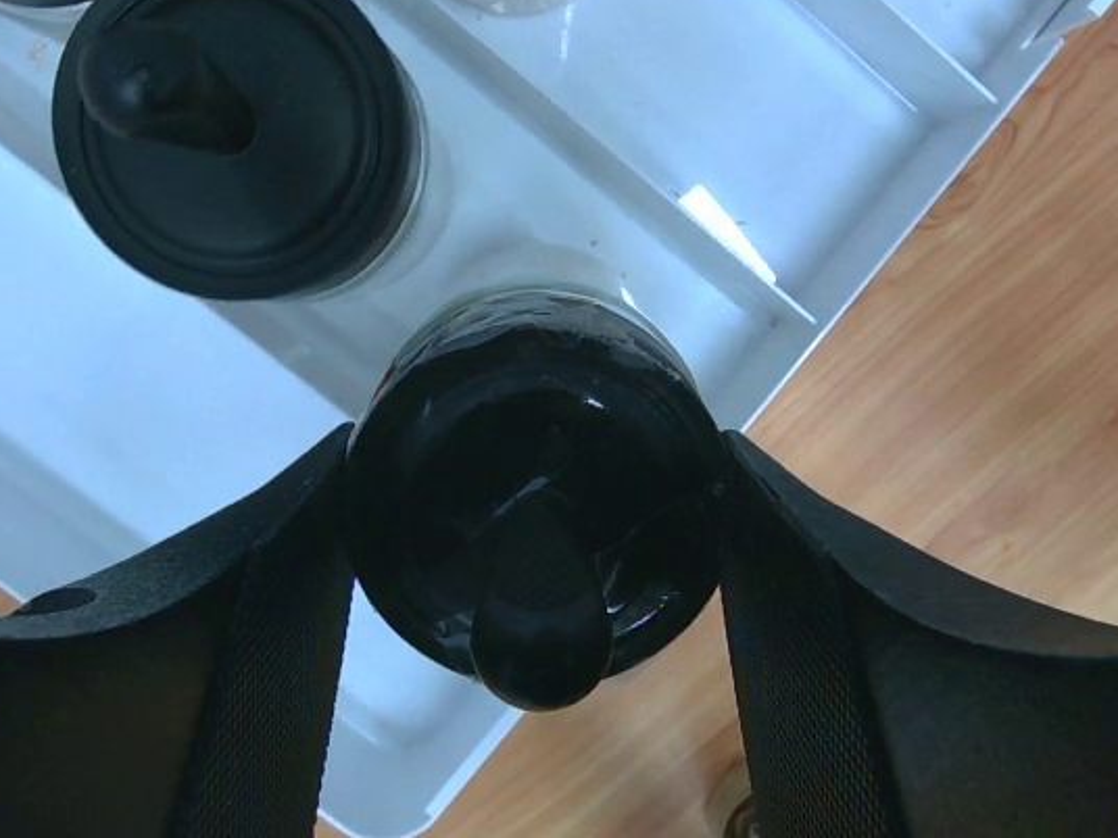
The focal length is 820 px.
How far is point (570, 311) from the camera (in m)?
0.14
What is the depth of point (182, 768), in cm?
7.0
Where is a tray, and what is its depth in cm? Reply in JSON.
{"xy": [818, 15], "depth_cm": 25.0}
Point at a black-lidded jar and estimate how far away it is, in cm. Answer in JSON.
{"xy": [537, 451], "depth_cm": 11.8}
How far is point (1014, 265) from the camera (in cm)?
26.8
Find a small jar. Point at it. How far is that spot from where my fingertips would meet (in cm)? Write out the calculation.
Where the fingertips would meet: pixel (541, 456), depth ≈ 14.9 cm
Small jar: pixel (245, 144), depth ≈ 13.8 cm
Ahead = object depth - fingertip depth = 13.8 - 14.9 = -1.1 cm
Right of the fingertips ≈ -5.0 cm
Down from the fingertips ≈ -5.4 cm
Total distance = √(ahead² + right² + down²) = √((-1.1)² + (-5.0)² + (-5.4)²) = 7.4 cm
